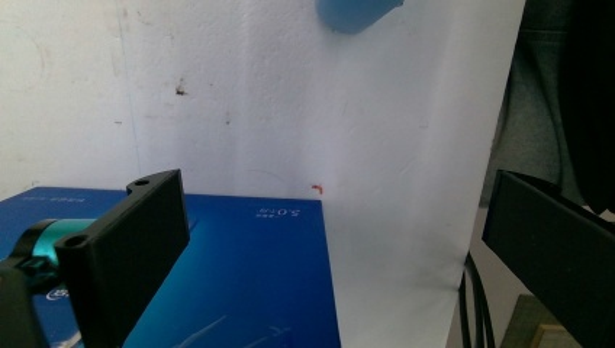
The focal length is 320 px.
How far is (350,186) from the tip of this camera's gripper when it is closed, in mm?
162

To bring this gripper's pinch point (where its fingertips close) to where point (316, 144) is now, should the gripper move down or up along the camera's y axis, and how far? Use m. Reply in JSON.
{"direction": "up", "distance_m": 0.032}

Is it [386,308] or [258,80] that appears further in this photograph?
[386,308]

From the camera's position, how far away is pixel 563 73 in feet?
1.065

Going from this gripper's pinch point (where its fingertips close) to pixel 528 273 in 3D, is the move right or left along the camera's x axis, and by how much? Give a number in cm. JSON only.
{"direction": "right", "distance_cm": 4.8}

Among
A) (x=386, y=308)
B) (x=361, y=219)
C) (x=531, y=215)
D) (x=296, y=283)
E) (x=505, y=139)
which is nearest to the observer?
(x=531, y=215)

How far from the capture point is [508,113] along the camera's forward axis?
0.343 meters

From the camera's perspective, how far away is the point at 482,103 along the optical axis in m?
0.254

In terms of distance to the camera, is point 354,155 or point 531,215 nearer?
point 531,215

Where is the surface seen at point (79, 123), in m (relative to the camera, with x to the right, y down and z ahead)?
(-0.183, -0.040, 0.251)

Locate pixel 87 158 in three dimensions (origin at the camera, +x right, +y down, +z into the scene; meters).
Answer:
(-0.183, -0.013, 0.260)

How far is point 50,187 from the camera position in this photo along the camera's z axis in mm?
265

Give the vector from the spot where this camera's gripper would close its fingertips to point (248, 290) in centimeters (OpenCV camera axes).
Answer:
(-3.9, 5.1, 4.4)

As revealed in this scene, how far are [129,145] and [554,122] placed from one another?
0.417 metres

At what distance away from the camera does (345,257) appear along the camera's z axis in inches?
11.63

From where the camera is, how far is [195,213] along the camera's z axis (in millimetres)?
234

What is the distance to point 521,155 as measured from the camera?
1.122 ft

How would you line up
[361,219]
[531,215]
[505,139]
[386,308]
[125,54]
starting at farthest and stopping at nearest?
1. [505,139]
2. [386,308]
3. [361,219]
4. [125,54]
5. [531,215]

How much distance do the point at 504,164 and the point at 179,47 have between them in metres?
0.344

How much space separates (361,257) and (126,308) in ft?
0.817

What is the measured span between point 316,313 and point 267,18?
0.201 m

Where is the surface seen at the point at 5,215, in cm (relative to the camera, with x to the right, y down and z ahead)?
(-20.9, 2.9, 21.6)

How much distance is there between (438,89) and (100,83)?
0.264 m

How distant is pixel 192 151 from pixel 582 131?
381mm

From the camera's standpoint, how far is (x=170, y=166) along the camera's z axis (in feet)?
0.864

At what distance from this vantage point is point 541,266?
0.254 feet

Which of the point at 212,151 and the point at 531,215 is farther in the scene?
the point at 212,151
